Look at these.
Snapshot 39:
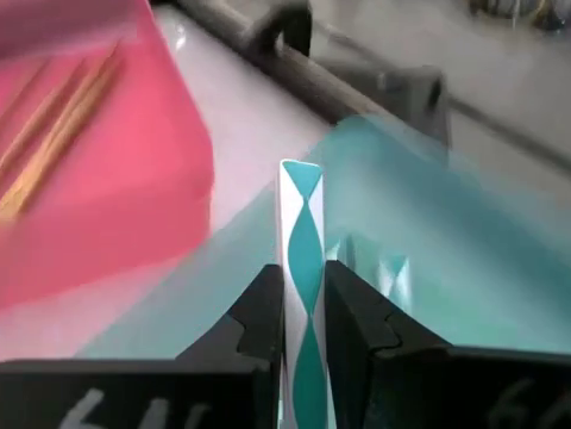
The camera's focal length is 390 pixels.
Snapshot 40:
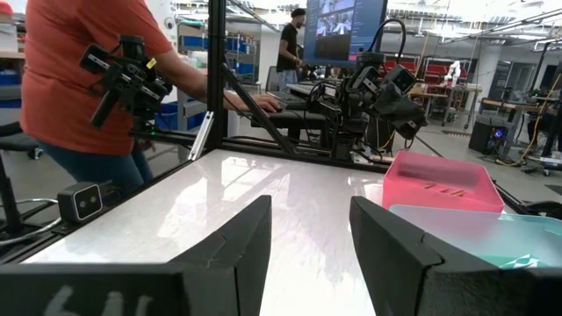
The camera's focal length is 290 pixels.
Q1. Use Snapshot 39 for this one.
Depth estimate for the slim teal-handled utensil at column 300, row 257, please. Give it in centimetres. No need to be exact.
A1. 10

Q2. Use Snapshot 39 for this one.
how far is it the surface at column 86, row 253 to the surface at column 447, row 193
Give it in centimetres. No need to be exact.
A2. 17

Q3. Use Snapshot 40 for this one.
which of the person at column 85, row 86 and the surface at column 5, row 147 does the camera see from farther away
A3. surface at column 5, row 147

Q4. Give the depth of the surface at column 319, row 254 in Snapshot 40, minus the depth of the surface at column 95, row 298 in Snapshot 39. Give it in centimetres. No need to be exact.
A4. 24

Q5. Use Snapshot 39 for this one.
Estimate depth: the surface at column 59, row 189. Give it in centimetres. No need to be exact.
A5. 24

